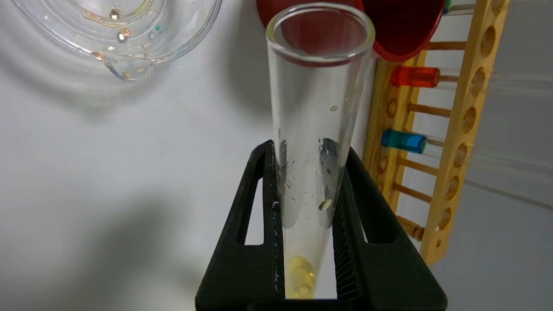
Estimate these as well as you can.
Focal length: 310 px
For this image, determine the depth of the wooden rack at pixel (x=465, y=121). [inches] Number only. -> 10.1
depth from camera for pixel (x=130, y=226)
[inches] Number only. -> 7.6
ok so pixel (x=252, y=15) and the blue tube at pixel (x=406, y=141), which one is further away from the camera in this shot -> blue tube at pixel (x=406, y=141)
Which is the more distant of pixel (x=121, y=137) and pixel (x=457, y=53)? -> pixel (x=457, y=53)
is pixel (x=130, y=71) nearer to camera compared to pixel (x=509, y=183) -> yes
